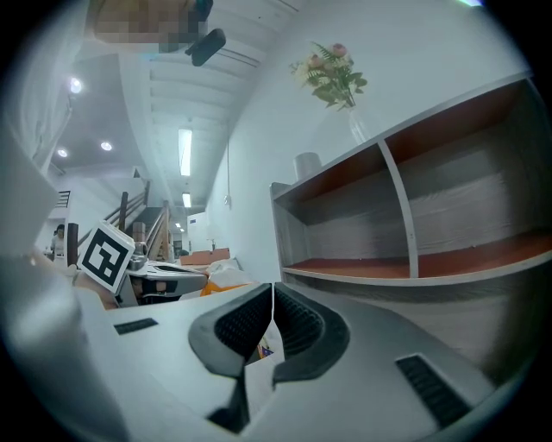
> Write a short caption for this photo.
Gripper beside an empty wooden shelf
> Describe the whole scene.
A fisheye view from a gripper shows its dark, textured jaws at the bottom, with a shelf unit against a pale wall on the right. Flowers in a clear vase stand on top of the shelf. On the left, a black-and-white marker and some clutter can be seen in a long room with ceiling lights and a staircase.
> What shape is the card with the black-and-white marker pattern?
The marker card is square.
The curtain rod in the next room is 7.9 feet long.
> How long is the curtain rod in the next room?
The curtain rod in the next room is 7.9 feet long.
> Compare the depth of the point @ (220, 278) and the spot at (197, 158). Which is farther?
I'd go with the spot at (197, 158).
